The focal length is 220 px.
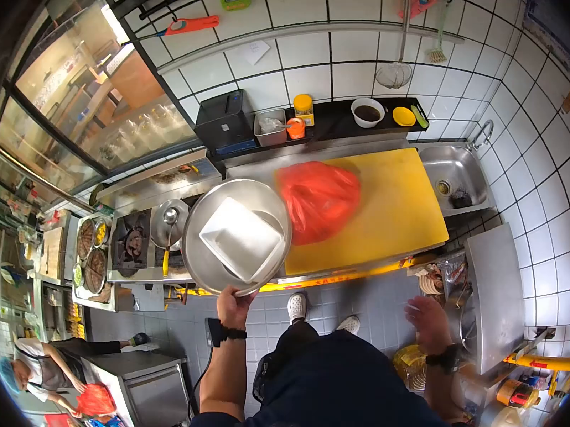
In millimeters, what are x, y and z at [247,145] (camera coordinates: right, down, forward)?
(-126, -227, 697)

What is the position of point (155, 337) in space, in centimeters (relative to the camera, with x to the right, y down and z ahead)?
(-110.9, 105.7, 140.3)

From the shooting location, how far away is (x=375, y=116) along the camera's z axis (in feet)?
2.143

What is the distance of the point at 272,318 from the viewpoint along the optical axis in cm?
134.0

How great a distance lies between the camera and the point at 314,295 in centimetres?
133.5

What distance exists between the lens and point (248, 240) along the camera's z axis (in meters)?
0.699

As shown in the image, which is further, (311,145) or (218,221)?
(311,145)

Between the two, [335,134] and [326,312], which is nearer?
[335,134]

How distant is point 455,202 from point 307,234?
737mm

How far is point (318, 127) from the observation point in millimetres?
708

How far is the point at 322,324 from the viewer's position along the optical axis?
4.152ft

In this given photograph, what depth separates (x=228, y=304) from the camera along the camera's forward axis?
490 millimetres

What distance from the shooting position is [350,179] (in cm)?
63.9

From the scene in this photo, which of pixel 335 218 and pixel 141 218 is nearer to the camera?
pixel 335 218

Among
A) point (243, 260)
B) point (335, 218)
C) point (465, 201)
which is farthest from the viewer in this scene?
point (465, 201)

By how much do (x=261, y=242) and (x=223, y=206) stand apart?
171 millimetres

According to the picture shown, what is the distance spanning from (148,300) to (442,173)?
1777mm

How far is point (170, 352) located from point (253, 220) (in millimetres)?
1532

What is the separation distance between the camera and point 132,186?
2.801 ft

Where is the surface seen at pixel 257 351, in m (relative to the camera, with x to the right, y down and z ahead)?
(-0.192, 0.952, 1.282)

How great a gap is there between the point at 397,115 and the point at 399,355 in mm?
1356

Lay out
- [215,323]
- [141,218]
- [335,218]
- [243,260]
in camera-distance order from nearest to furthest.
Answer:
[215,323], [335,218], [243,260], [141,218]

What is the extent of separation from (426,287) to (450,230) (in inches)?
16.20
